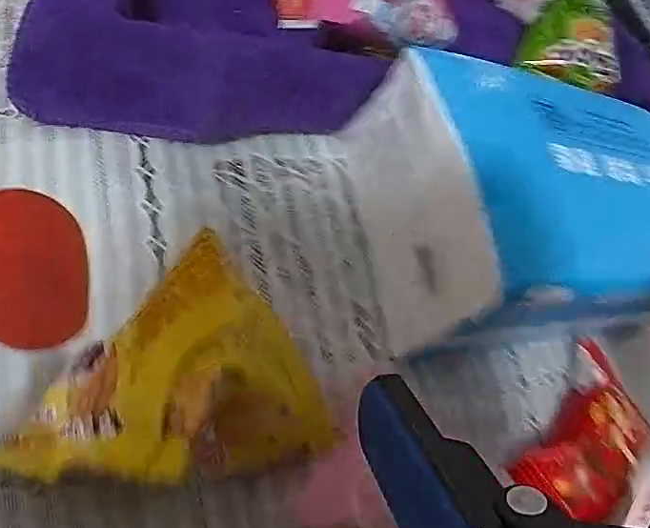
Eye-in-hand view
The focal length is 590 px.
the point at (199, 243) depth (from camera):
0.15 meters
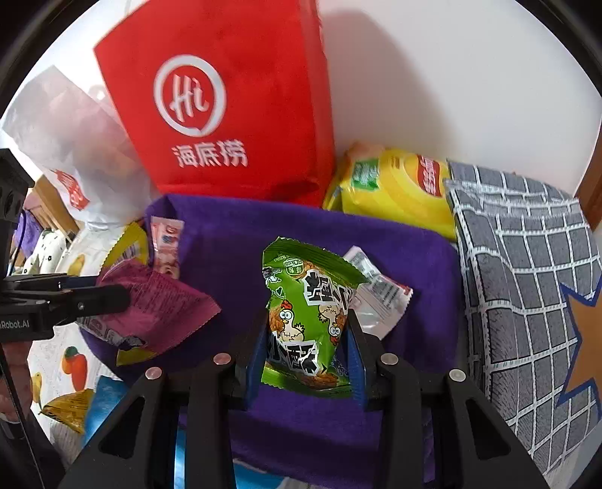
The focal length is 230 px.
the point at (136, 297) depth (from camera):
0.13 meters
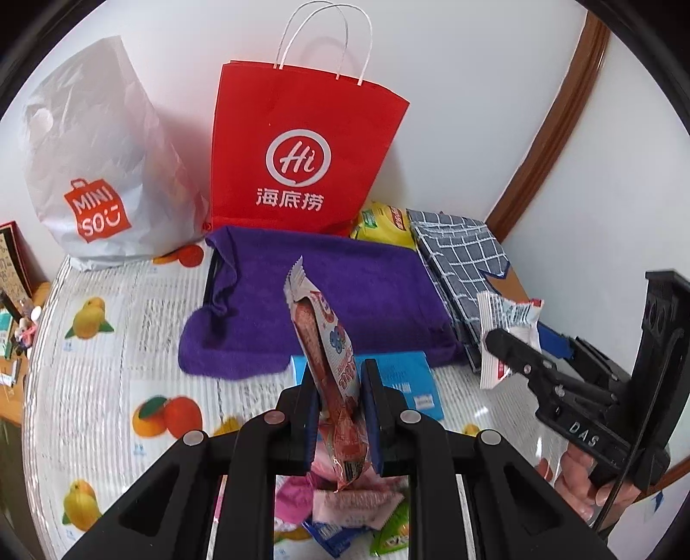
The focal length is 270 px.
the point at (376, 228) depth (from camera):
0.45 meters
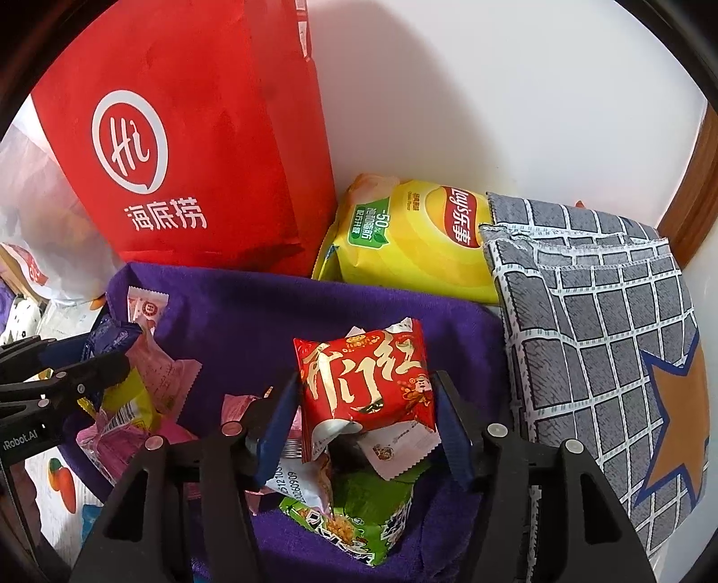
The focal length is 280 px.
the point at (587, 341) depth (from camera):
0.15 meters
